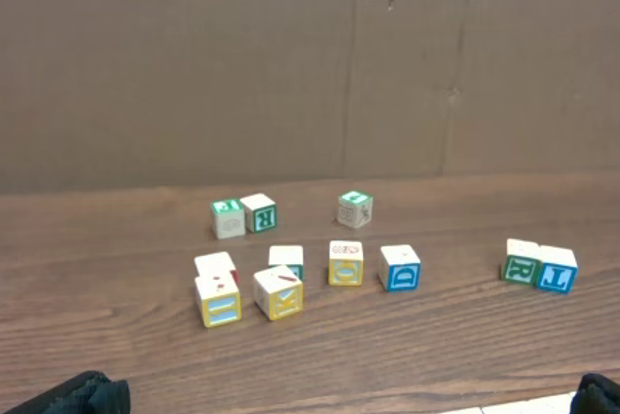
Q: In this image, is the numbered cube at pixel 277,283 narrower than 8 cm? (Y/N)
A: Y.
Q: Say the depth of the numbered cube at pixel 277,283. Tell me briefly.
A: The depth of the numbered cube at pixel 277,283 is 37.1 cm.
